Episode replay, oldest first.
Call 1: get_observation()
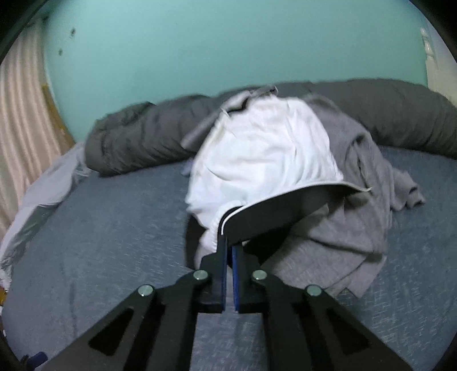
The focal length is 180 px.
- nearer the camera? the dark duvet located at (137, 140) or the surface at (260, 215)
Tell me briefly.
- The surface at (260, 215) is in front.
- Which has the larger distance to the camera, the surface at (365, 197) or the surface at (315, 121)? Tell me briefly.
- My answer is the surface at (315, 121).
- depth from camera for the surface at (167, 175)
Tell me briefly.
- Around 20.0 inches.
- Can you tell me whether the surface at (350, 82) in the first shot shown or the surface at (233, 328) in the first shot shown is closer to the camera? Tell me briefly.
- It's the surface at (233, 328) in the first shot shown.
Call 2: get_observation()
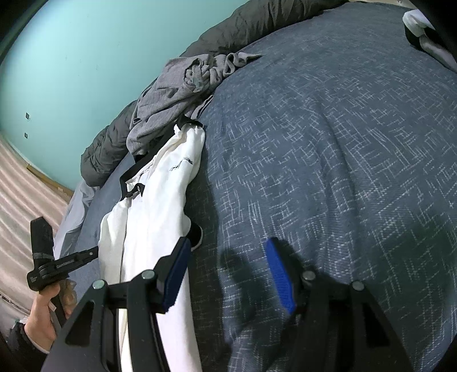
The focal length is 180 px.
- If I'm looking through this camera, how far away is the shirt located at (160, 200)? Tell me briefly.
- The shirt located at (160, 200) sits about 7.8 inches away.
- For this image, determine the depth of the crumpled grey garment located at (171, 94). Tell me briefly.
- It's about 16.0 inches away.
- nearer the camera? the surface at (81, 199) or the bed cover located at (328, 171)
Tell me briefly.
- The bed cover located at (328, 171) is closest.
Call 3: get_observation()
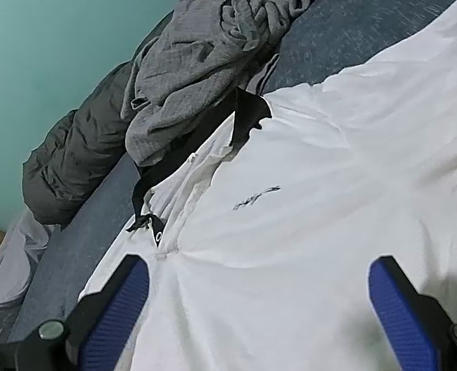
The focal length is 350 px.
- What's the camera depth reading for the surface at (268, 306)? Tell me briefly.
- Looks like 8.0 inches.
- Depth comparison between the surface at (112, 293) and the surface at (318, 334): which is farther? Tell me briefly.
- The surface at (318, 334).
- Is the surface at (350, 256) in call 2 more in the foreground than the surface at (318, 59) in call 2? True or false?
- true
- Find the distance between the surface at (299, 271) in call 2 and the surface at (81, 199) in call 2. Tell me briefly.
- I'd say 60.8 inches.
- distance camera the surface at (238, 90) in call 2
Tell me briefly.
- Close to 12.5 inches.
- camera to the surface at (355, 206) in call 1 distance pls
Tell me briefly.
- Close to 7.2 inches.
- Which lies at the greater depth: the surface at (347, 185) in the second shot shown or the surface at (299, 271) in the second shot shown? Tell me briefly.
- The surface at (347, 185) in the second shot shown is deeper.
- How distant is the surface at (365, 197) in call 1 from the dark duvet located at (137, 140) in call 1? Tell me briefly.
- It comes to 25.0 inches.
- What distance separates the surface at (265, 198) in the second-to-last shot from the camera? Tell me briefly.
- Its depth is about 5.9 inches.
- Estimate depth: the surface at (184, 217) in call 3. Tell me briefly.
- About 14.6 inches from the camera.
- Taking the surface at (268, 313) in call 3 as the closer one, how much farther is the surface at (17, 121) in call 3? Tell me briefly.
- The surface at (17, 121) in call 3 is 45.1 inches farther back.
